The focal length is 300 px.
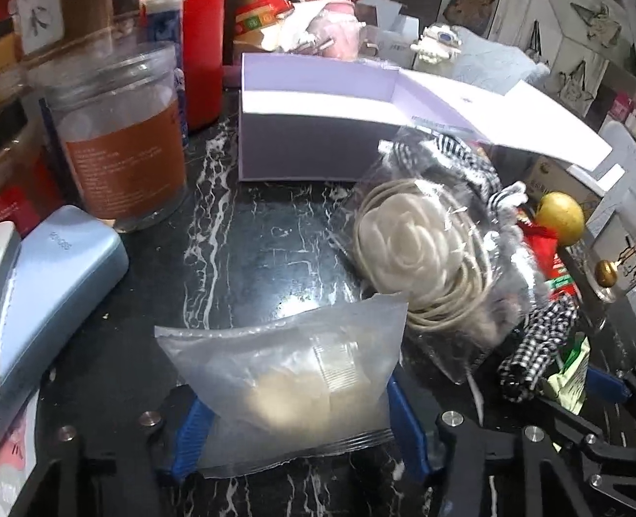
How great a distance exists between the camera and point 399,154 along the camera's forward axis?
173 millimetres

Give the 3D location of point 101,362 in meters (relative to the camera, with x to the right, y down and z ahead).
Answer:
(-0.108, 0.051, 0.115)

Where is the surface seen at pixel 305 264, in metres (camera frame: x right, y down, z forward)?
(-0.008, 0.004, 0.178)

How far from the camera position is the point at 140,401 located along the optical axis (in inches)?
4.28

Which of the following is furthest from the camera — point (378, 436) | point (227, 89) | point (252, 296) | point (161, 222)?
point (227, 89)

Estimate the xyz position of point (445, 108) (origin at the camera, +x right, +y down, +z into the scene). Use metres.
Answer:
(0.146, -0.172, 0.289)

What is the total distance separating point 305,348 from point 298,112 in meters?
0.16

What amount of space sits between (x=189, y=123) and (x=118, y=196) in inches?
5.64

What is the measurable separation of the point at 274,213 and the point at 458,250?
122mm

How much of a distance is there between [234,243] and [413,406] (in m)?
0.14

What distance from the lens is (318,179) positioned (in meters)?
0.23

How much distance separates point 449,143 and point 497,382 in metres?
0.15

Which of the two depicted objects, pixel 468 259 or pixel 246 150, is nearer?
pixel 468 259

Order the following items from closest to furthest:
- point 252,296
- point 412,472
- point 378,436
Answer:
point 412,472
point 378,436
point 252,296

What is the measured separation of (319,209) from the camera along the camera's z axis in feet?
0.70

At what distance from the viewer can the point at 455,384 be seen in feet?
0.47

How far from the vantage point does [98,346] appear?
120 millimetres

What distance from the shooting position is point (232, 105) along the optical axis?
31.9cm

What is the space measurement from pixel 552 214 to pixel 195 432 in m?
0.33

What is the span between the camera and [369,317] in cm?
10.4

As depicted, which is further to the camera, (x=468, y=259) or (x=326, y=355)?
(x=468, y=259)

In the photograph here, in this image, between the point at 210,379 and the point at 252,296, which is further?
the point at 252,296

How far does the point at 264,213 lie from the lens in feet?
0.66
